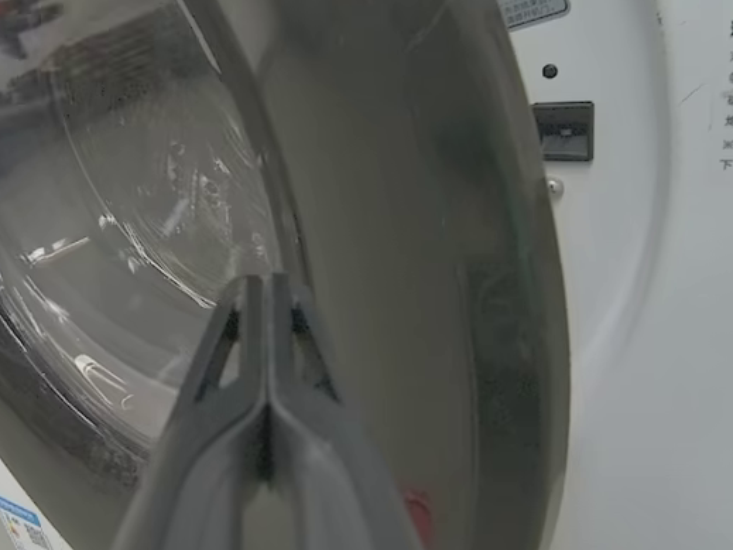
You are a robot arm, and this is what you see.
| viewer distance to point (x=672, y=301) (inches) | 10.6 |
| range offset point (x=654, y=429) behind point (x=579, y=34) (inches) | 1.7 |
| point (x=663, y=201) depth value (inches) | 10.2 |
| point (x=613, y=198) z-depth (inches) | 10.9 |
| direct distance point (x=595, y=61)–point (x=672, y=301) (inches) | 3.5 |
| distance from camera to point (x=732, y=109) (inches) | 9.2 |
